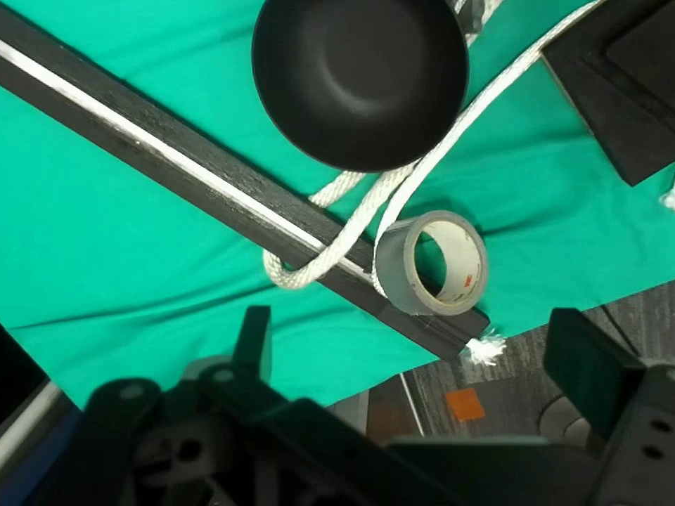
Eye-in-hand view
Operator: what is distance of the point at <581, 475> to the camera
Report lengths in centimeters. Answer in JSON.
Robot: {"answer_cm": 8.8}
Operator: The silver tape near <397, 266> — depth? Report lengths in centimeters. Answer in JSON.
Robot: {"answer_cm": 47.1}
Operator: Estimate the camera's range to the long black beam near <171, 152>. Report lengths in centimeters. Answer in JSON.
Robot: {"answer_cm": 49.7}
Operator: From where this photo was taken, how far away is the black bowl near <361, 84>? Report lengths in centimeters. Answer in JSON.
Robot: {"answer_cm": 47.4}
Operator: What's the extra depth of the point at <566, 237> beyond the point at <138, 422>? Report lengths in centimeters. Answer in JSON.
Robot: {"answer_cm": 43.7}
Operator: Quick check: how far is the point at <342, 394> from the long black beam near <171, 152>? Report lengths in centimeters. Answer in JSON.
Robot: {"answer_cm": 34.6}
